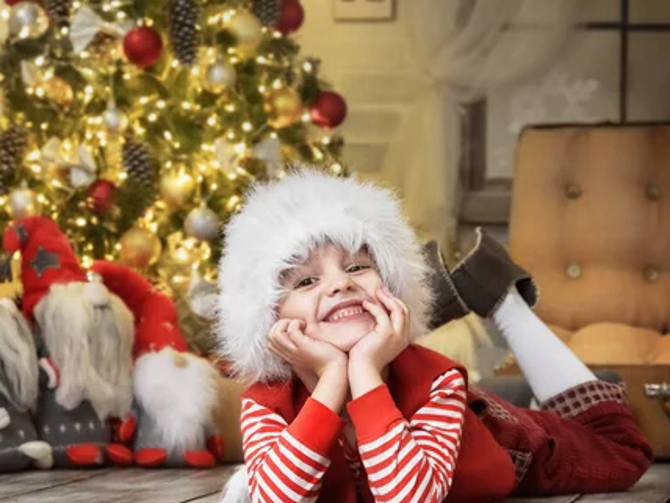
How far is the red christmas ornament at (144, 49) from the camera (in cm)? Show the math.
Edges: (142, 25), (142, 68)
Actual size ≈ 11.1 cm
Apparent size = 68 − 25 = 43 px
Focal length ≈ 1490 px
Depth = focal length × actual size / apparent size = 1490 × 11.1 / 43 = 384.6 cm
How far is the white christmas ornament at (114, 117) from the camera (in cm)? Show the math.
Edges: (104, 111), (124, 129)
Actual size ≈ 7.1 cm
Apparent size = √((124 − 104)² + (129 − 111)²) = 27 px
Depth = focal length × actual size / apparent size = 1490 × 7.1 / 27 = 391.8 cm
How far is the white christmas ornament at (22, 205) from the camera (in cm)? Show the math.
Edges: (21, 188), (21, 218)
Actual size ≈ 7.8 cm
Apparent size = 218 − 188 = 30 px
Depth = focal length × actual size / apparent size = 1490 × 7.8 / 30 = 387.4 cm
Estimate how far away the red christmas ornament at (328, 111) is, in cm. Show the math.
Edges: (329, 90), (329, 129)
Actual size ≈ 10.9 cm
Apparent size = 129 − 90 = 39 px
Depth = focal length × actual size / apparent size = 1490 × 10.9 / 39 = 416.4 cm
